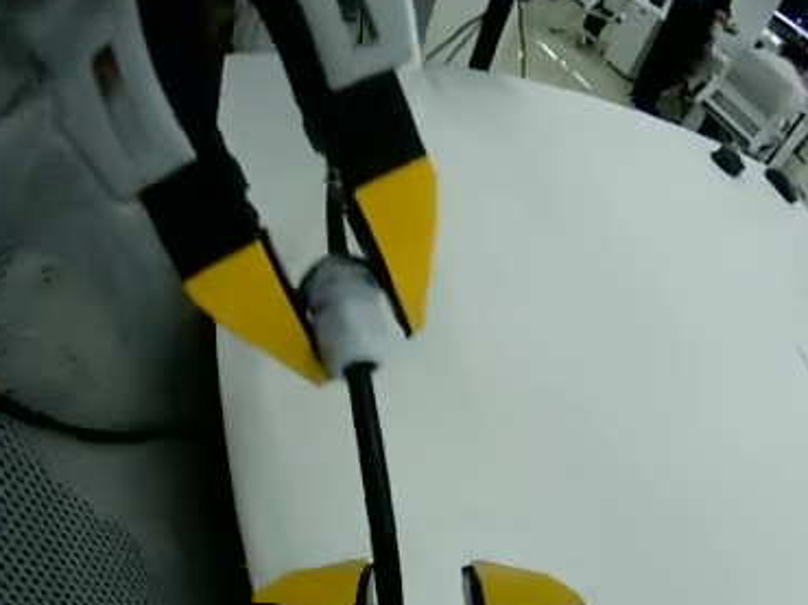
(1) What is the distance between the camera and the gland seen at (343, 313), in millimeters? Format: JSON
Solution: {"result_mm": 114}
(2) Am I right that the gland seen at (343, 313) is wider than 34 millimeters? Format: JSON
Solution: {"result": false}
